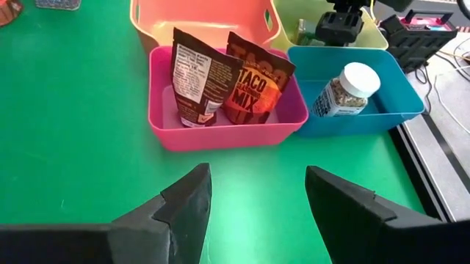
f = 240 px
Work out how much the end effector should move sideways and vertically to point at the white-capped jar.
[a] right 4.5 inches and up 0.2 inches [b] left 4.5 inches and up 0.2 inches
[a] right 4.5 inches and up 0.2 inches

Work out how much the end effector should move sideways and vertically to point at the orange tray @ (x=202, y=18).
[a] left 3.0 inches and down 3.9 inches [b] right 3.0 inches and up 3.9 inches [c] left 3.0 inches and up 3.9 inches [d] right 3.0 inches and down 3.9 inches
[c] left 3.0 inches and up 3.9 inches

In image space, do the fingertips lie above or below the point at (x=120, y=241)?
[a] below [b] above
[b] above

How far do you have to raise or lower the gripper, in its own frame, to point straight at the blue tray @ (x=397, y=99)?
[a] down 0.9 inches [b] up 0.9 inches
[a] down 0.9 inches

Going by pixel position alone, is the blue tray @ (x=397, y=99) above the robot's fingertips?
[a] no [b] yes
[b] yes

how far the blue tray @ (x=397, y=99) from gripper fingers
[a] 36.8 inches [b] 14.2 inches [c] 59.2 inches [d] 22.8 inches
[b] 14.2 inches

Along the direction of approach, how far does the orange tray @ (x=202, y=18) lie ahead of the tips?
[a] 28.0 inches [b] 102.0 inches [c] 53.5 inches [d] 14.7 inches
[d] 14.7 inches

